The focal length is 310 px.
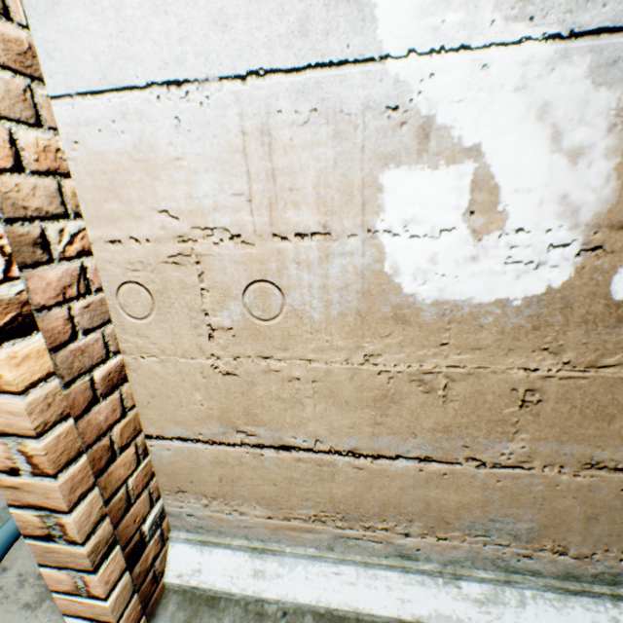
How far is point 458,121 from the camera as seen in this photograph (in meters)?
0.62

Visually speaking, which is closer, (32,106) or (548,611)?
(32,106)

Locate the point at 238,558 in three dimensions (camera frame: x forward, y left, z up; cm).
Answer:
(115, 27, -91)

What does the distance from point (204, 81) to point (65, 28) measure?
0.33 meters

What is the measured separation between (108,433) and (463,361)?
3.31 feet

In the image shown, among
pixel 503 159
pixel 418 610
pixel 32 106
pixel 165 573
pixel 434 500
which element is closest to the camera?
pixel 503 159

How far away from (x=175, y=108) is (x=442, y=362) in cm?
87

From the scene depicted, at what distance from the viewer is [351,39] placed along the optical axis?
606mm

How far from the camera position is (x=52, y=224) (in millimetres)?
735

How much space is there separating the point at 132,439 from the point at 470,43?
4.36 ft

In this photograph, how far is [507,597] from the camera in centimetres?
100

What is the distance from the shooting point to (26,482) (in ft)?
2.41

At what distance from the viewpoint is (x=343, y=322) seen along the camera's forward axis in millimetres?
808

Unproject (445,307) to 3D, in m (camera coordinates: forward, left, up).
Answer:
(0.75, -0.32, 0.01)

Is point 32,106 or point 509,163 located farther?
point 32,106

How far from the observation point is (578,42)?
1.83 ft

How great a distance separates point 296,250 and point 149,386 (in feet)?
2.13

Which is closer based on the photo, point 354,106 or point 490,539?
point 354,106

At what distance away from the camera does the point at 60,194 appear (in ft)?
2.48

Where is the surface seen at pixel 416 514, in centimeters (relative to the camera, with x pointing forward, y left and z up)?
(99, -33, -65)

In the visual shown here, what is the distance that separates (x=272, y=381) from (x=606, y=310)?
2.72ft

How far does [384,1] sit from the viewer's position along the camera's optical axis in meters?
0.58

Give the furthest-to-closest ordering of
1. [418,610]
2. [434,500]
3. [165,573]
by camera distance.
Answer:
[165,573], [418,610], [434,500]
